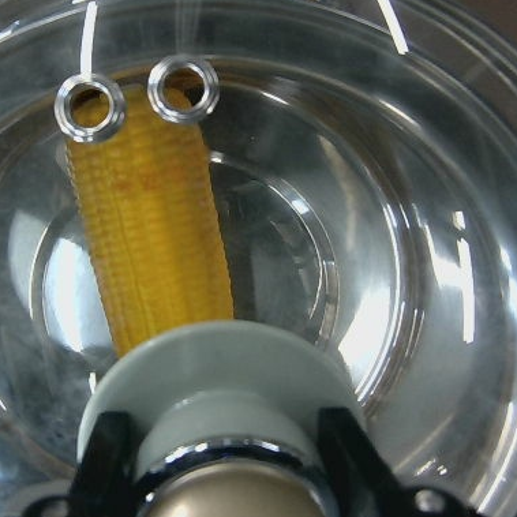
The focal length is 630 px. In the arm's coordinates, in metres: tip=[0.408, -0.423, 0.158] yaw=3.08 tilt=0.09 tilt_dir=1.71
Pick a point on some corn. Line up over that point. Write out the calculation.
Corn: at (142, 183)
Going straight down, the gripper lands at: (193, 267)
Offset right in the picture ≈ -0.021 m
Offset up in the picture ≈ 0.057 m
Picture right, in the arm's axes = (cos(yaw), sin(yaw)) = (cos(3.08), sin(3.08)) = (-0.998, 0.062)
Picture up, in the arm's axes = (-sin(yaw), cos(yaw)) = (-0.062, -0.998)
Move = offset right × picture right + offset up × picture up = -0.021 × (-0.998, 0.062) + 0.057 × (-0.062, -0.998) = (0.017, -0.058) m
New position = tip + move = (0.408, -0.423) + (0.017, -0.058) = (0.425, -0.481) m
Length of the move = √(0.017² + (-0.058)²) = 0.060 m
Lined up before the move (within 0.02 m)? 0.060 ≥ 0.02, so no
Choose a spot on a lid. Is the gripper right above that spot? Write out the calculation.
Lid: at (343, 188)
Going straight down, the gripper lands at: (193, 267)
Offset right in the picture ≈ 0.061 m
Offset up in the picture ≈ 0.046 m
Picture right, in the arm's axes = (cos(yaw), sin(yaw)) = (cos(3.08), sin(3.08)) = (-0.998, 0.062)
Picture up, in the arm's axes = (-sin(yaw), cos(yaw)) = (-0.062, -0.998)
Move = offset right × picture right + offset up × picture up = 0.061 × (-0.998, 0.062) + 0.046 × (-0.062, -0.998) = (-0.064, -0.042) m
New position = tip + move = (0.408, -0.423) + (-0.064, -0.042) = (0.344, -0.465) m
Length of the move = √((-0.064)² + (-0.042)²) = 0.077 m
Lined up (within 0.02 m)? 0.077 ≥ 0.02, so no
